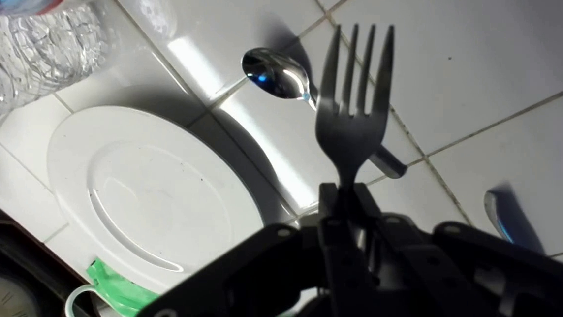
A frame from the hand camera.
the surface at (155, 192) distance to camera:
314 millimeters
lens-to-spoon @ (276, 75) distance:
220 millimeters
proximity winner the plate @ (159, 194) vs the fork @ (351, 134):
The fork
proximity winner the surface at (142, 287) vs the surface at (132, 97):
The surface at (132, 97)
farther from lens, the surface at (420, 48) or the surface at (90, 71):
The surface at (90, 71)
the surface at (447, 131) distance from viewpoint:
226 millimeters
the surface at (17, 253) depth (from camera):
410 millimeters
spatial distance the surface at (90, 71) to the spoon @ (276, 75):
148 millimeters
